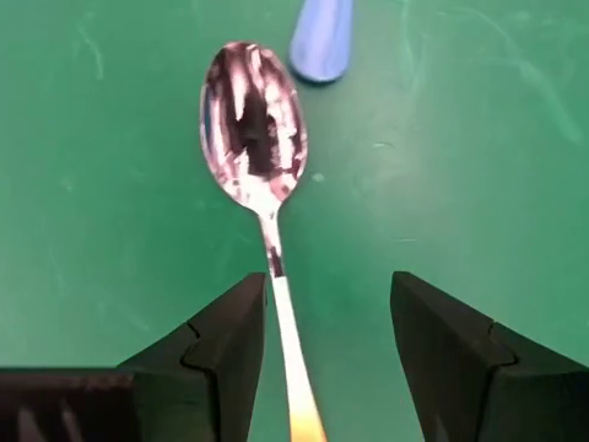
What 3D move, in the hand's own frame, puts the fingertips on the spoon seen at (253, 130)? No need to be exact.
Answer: Left by 2 cm; up by 4 cm; forward by 4 cm
